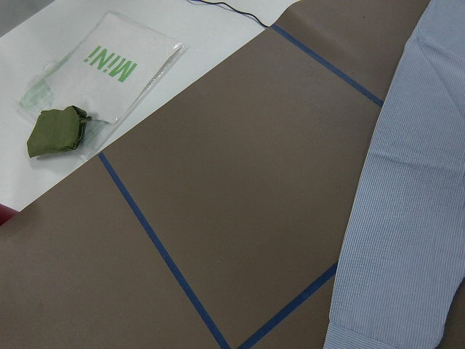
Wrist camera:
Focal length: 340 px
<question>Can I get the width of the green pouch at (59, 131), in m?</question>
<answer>0.12 metres or so.</answer>
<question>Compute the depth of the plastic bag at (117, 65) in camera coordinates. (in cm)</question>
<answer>83 centimetres, roughly.</answer>
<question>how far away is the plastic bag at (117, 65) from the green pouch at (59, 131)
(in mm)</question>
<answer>I'd say 224 millimetres.</answer>
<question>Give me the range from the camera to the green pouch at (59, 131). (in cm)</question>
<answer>It's roughly 73 centimetres from the lens.</answer>
